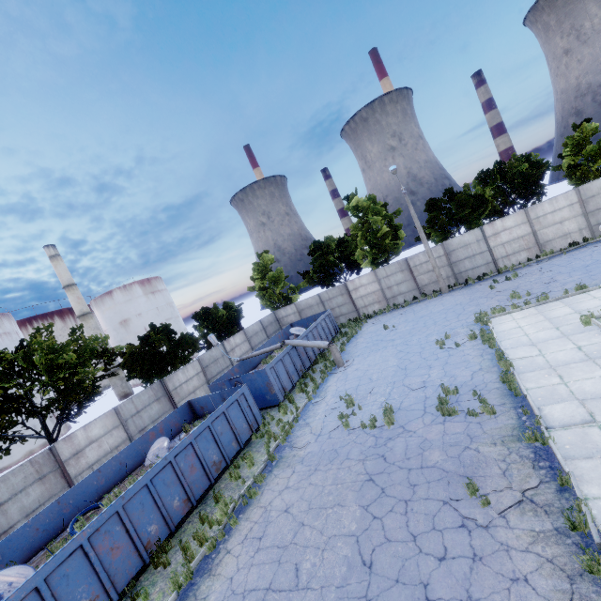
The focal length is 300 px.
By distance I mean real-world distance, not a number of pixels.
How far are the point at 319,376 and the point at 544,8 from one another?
370ft

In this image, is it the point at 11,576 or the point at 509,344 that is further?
the point at 509,344

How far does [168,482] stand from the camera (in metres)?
10.1

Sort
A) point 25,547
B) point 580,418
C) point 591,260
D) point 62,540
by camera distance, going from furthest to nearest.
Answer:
point 591,260 > point 25,547 > point 62,540 > point 580,418

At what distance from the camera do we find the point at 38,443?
35.2 meters

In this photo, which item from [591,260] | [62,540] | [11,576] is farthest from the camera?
[591,260]

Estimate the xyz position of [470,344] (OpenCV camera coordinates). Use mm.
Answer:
(7721, 1989, 13688)

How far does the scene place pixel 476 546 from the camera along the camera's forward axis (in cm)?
568

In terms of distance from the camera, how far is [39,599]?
6.86 m

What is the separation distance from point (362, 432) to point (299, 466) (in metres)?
2.53

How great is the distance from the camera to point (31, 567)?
27.1ft

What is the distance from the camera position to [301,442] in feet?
38.6

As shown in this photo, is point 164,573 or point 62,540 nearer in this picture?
point 164,573

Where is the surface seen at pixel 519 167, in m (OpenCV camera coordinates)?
(17.34, -10.51, 23.77)

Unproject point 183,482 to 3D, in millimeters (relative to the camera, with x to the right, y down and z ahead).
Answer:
(-4079, 6340, 10484)

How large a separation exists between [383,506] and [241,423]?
7869 mm

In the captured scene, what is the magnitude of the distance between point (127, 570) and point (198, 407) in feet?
27.2

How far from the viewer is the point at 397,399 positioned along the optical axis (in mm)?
11844

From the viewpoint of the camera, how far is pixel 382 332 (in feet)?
69.2

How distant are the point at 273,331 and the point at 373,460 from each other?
873 inches

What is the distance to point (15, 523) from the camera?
11.6 meters

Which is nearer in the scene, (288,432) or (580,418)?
(580,418)

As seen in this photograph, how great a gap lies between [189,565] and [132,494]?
266 cm
